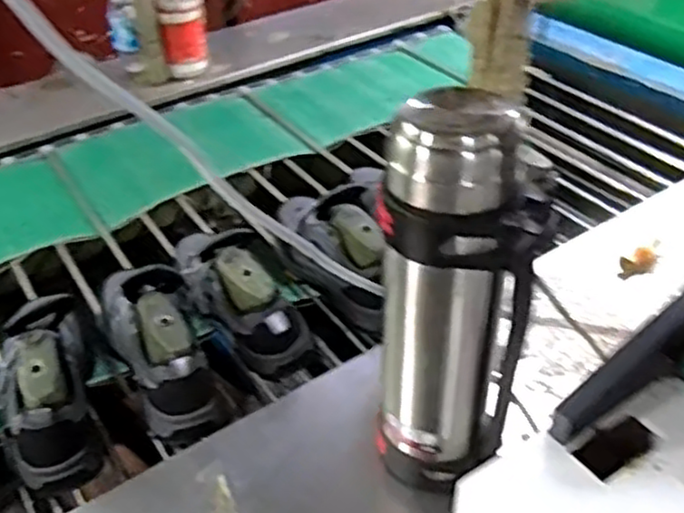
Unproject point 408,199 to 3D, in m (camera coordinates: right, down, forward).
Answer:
(0.052, -0.044, 0.563)

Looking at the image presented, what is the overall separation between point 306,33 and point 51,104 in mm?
577

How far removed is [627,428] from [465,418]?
5.60 inches

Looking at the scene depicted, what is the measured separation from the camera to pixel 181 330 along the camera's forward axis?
79.5 cm

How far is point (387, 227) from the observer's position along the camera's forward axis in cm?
58.9

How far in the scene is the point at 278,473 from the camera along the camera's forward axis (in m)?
0.759

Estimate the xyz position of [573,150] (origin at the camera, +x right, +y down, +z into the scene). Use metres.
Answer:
(0.459, -0.211, 1.433)

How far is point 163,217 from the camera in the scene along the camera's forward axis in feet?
5.249

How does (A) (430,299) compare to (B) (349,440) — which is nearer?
(A) (430,299)

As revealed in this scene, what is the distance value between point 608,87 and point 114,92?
4.030ft

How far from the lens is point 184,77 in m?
1.426

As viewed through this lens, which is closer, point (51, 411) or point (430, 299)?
point (430, 299)

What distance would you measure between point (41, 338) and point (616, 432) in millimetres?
589

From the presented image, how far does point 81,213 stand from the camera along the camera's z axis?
1.143 metres

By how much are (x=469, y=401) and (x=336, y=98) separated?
1.077m

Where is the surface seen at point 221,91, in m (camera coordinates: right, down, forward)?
(-0.243, -0.333, 1.463)

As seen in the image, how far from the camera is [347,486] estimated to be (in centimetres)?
74.9

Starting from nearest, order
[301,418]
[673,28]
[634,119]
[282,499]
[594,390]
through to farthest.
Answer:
[594,390]
[282,499]
[301,418]
[634,119]
[673,28]

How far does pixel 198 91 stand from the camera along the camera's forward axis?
1447mm

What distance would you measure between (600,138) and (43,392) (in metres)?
1.136

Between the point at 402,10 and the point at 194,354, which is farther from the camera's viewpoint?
the point at 402,10

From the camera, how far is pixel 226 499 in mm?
732

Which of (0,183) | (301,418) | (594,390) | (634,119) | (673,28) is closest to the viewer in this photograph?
(594,390)
